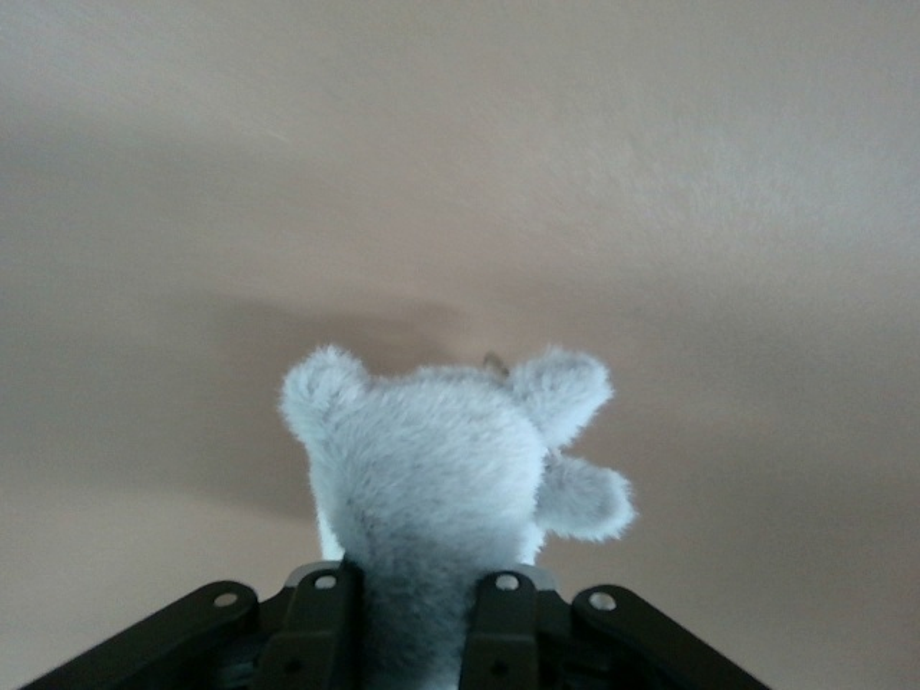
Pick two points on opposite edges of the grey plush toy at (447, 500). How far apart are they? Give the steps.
Actual size ≈ 7.4 cm
Edges: (321, 537), (583, 461)
Size in the image = √((583 − 321)² + (537 − 461)²) = 273 px
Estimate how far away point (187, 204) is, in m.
0.20
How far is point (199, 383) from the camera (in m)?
0.23
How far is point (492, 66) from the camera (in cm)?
20.2
